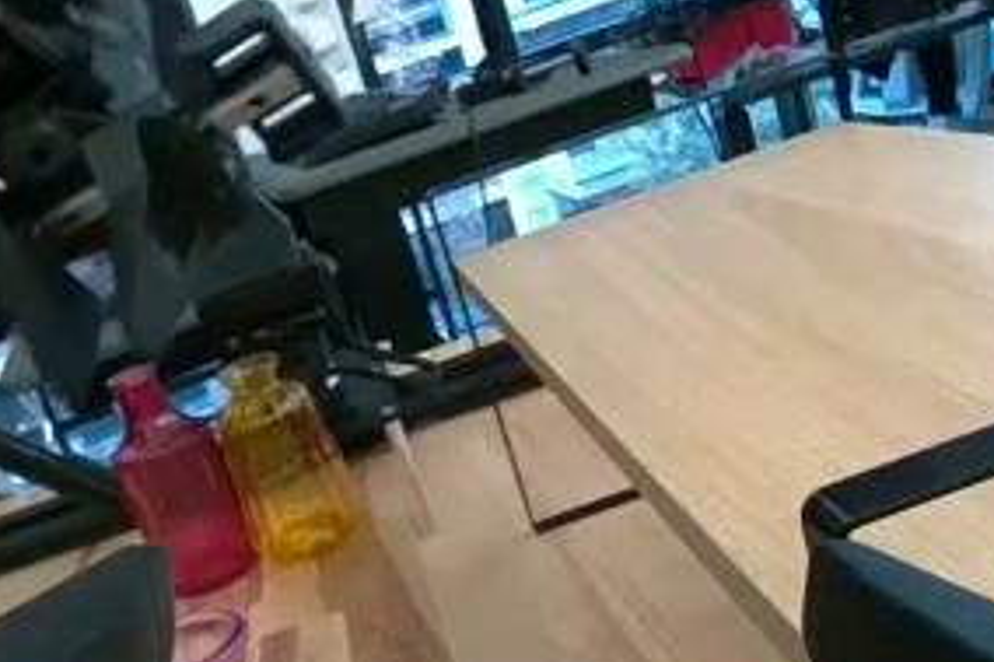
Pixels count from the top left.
Operator: Along its longest axis, how long is the yellow vase at 288,467? Use centimeters. Roughly is fine. Leave out the unit.
Robot: 12
Operator: Looking at the picture, what's the actual width of the yellow vase at 288,467? Use centimeters. Roughly is fine. Leave out the unit.
Robot: 6
Operator: what is distance between the red vase at 180,495 and the yellow vase at 288,467
Use centimeters. Roughly is fine. Leave out the unit.
Robot: 7
